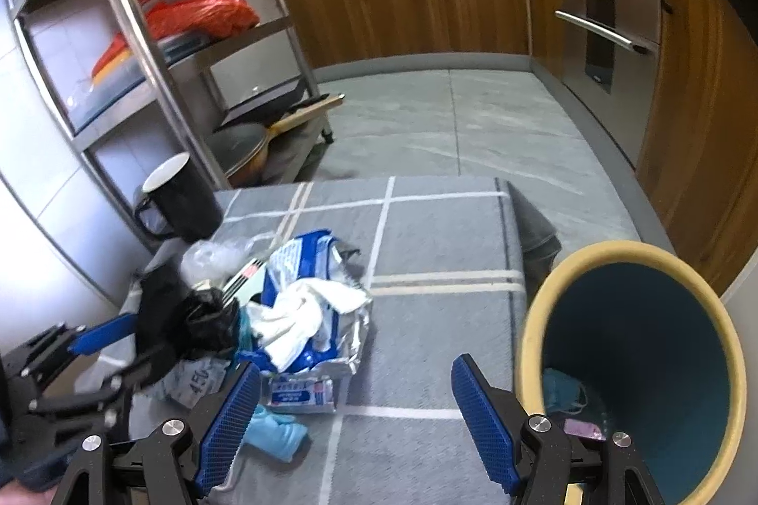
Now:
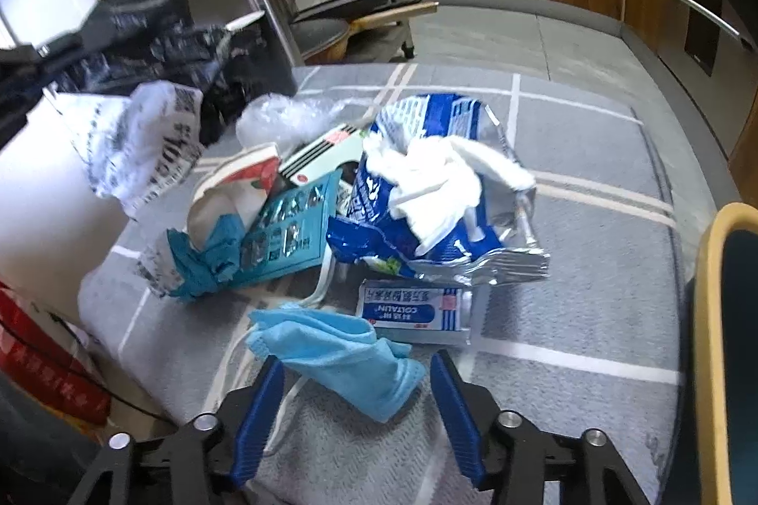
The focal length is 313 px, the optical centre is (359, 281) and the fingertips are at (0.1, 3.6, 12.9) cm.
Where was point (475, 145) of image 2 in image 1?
[322, 283]
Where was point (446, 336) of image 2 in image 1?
[319, 408]
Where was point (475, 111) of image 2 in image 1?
[328, 250]
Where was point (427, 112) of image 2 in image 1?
[301, 252]
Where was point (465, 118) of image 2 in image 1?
[323, 255]
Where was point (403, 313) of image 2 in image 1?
[294, 396]
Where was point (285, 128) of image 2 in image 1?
[214, 269]
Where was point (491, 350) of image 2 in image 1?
[352, 413]
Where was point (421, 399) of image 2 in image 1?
[313, 446]
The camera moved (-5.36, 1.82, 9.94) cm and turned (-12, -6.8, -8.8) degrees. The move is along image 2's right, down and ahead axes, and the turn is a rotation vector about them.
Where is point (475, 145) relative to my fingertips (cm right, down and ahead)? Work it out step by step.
Same point in image 1: (322, 283)
Lens distortion: too large to triangulate
Estimated depth ≈ 13.9 cm
Right of the camera ≈ 5.9 cm
Down from the camera ≈ -6.8 cm
Offset = (right, down, depth) - fingertips = (5.9, -6.8, 13.9) - (0.1, 3.6, 12.9) = (5.8, -10.4, 1.0) cm
If I closed now, would that point be between the fingertips? no
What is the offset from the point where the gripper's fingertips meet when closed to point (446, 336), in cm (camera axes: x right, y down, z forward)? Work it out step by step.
Same point in image 1: (319, 408)
Lens distortion: too large to triangulate
Estimated depth ≈ 14.1 cm
Right of the camera ≈ 4.1 cm
Down from the camera ≈ 2.6 cm
Offset = (right, down, depth) - fingertips = (4.1, 2.6, 14.1) - (0.1, 3.6, 12.9) = (4.0, -1.0, 1.2) cm
If I closed now, would that point be between the fingertips? maybe
